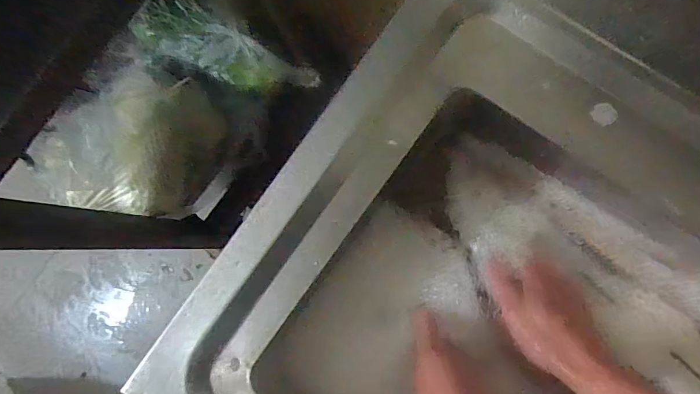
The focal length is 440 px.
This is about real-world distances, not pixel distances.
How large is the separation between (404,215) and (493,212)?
0.319 feet

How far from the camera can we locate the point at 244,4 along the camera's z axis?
837 millimetres

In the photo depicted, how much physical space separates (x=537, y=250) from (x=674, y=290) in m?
0.139

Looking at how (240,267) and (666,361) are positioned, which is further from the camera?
(666,361)

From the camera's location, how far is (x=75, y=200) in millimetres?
838

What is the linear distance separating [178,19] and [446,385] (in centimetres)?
81.1

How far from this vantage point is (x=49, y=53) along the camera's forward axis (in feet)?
2.449

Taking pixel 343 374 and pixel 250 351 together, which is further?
pixel 343 374

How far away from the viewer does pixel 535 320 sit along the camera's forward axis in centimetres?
39.1

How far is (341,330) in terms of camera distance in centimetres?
44.0

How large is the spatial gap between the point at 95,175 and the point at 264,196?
528mm

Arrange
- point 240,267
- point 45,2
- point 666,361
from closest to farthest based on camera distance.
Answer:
point 240,267, point 666,361, point 45,2

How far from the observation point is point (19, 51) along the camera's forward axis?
0.696 meters

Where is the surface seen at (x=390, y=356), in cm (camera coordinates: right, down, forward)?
(4.2, 16.2, 44.2)

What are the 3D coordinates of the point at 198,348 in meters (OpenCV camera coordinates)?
(-0.126, 0.127, 0.374)

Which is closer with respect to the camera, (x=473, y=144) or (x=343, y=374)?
(x=343, y=374)

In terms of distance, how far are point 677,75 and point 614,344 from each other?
10.92 inches

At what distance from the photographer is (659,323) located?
0.426 meters

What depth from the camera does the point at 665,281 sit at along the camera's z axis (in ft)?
1.386

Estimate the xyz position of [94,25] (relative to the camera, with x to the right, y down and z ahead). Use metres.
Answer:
(-0.459, -0.310, 0.821)

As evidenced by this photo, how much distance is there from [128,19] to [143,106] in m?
0.171

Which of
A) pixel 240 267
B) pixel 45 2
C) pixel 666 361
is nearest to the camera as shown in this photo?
pixel 240 267

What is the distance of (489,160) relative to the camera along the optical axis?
1.565 feet
